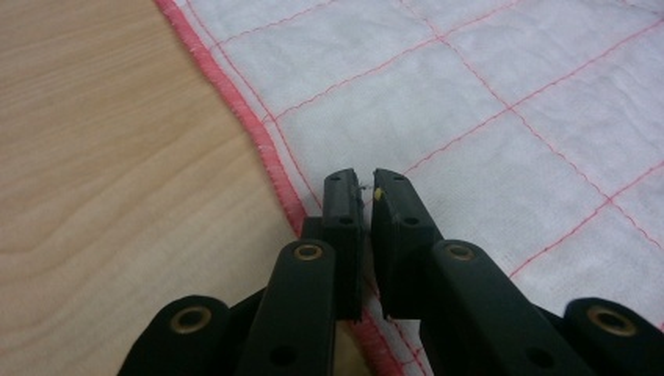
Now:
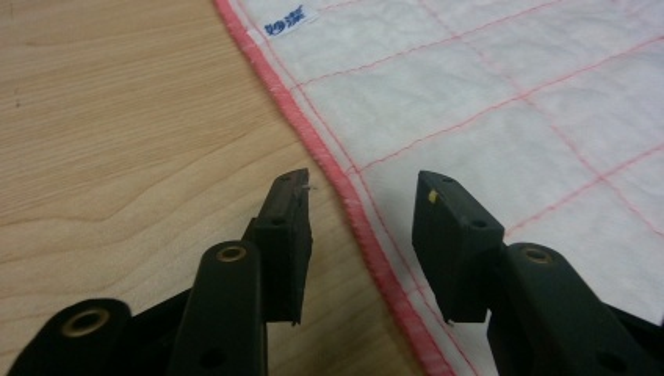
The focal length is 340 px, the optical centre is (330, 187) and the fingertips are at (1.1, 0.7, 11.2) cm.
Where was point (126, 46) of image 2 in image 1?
[38, 56]
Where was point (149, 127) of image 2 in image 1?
[73, 142]
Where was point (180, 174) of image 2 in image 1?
[112, 188]
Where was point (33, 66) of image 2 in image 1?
out of view
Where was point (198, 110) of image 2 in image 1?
[125, 117]
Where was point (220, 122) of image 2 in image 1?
[150, 127]
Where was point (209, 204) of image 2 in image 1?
[145, 216]
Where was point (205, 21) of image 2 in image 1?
[125, 18]
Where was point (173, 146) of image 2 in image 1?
[101, 159]
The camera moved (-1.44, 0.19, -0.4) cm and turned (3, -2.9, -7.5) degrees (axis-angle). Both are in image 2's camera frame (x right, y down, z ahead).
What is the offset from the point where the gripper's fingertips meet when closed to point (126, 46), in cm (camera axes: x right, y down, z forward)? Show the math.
In image 1: (38, 56)
Lens distortion: small
Corrected for the turn = (38, 56) rotated by (-3, 2.9, 7.5) degrees = (89, 47)
Shift in x = 89 - 126 = -37 px
Pixels from centre = 89 - 330 = -241 px
Depth = (focal length * move right - pixels from centre * move ahead) / shift = (340 * (-1.44) - (-241) * (-0.4)) / (-37) = (-489.6 - 96.4) / (-37) = -586 / (-37) = 15.8 cm
Right of the camera = (x - centre x) * depth / focal length = (126 - 330) * 15.8 / 340 = -9.5 cm
Down from the camera = (y - centre y) * depth / focal length = (46 - 187) * 15.8 / 340 = -6.6 cm
Offset = (right, down, depth) - fingertips = (-9.5, -6.6, 15.8) - (1.1, 0.7, 11.2) = (-10.6, -7.3, 4.6) cm
Between the fingers? no
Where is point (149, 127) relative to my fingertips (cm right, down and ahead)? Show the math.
In image 1: (73, 142)
Lens distortion: small
Corrected for the turn = (73, 142) rotated by (-3, 2.9, 7.5) degrees = (107, 131)
Shift in x = 107 - 149 = -42 px
Pixels from centre = 107 - 330 = -223 px
Depth = (focal length * move right - pixels from centre * move ahead) / shift = (340 * (-1.44) - (-223) * (-0.4)) / (-42) = (-489.6 - 89.2) / (-42) = -578.8 / (-42) = 13.8 cm
Right of the camera = (x - centre x) * depth / focal length = (149 - 330) * 13.8 / 340 = -7.3 cm
Down from the camera = (y - centre y) * depth / focal length = (127 - 187) * 13.8 / 340 = -2.4 cm
Offset = (right, down, depth) - fingertips = (-7.3, -2.4, 13.8) - (1.1, 0.7, 11.2) = (-8.4, -3.1, 2.6) cm
Between the fingers? no
